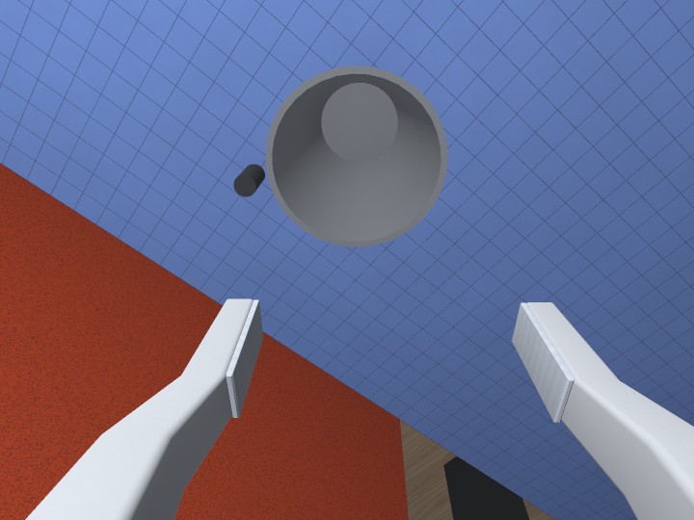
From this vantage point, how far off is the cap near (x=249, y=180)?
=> 11.0 inches.
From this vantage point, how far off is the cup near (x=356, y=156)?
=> 11.5 inches.
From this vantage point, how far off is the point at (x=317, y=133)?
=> 10.8 inches.
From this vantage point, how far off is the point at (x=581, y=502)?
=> 18.0 inches.
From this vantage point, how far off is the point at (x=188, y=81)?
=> 11.0 inches.
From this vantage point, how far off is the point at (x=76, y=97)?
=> 11.3 inches.
